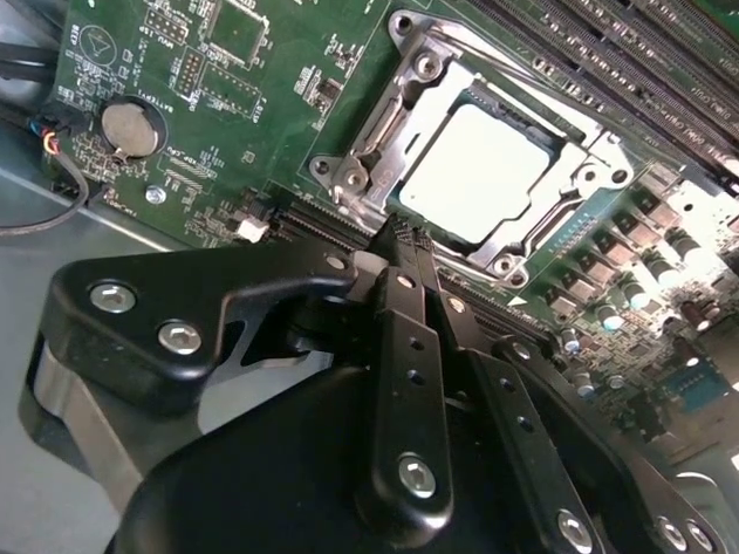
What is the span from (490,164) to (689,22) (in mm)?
70

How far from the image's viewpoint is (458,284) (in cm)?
20.1

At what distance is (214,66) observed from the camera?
15.6 cm

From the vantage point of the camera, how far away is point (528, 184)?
0.165 meters

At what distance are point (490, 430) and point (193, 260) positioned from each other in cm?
6.3

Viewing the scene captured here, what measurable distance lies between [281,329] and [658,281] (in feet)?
0.514

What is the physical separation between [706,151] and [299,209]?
147mm

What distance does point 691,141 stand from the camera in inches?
6.22

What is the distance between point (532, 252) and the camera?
18.5 cm

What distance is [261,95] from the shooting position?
161 mm

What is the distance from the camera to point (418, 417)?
73mm

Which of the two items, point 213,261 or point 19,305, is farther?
point 19,305

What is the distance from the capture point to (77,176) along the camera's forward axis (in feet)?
0.544

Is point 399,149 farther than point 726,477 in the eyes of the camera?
No

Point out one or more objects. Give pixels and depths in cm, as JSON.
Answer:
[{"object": "coin battery", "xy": [135, 125], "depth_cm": 16.4}, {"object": "cpu cover", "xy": [405, 105], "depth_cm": 15.6}]

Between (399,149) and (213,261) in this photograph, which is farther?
(399,149)

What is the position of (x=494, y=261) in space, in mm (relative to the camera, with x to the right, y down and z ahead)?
(50, -6, 187)

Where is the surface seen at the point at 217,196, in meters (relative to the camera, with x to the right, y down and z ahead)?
(-0.061, -0.032, 0.185)
